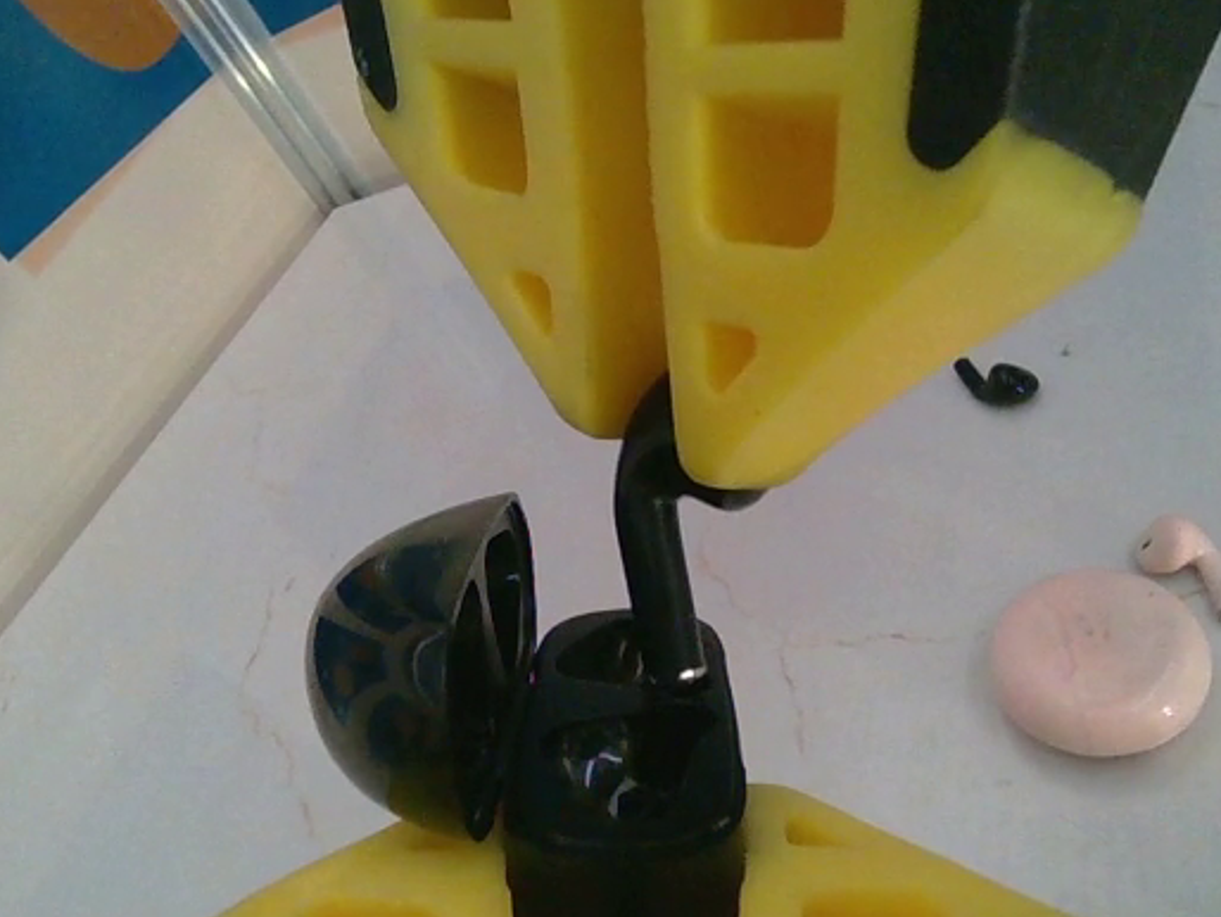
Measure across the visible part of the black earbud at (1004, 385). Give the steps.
True span: about 2.4 cm
Endpoints: (964, 381), (1037, 389)
Span in the image = sqrt((1037 - 964)^2 + (389 - 381)^2) = 73 px
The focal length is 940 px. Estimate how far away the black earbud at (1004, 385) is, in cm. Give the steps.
Depth = focal length * true span / span in the image = 940 * 2.4 / 73 = 30.9 cm
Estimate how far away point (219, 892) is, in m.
0.322
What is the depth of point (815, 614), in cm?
28.9
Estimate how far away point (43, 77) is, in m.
0.623
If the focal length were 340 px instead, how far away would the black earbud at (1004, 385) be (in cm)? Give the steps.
Depth = focal length * true span / span in the image = 340 * 2.4 / 73 = 11.2 cm
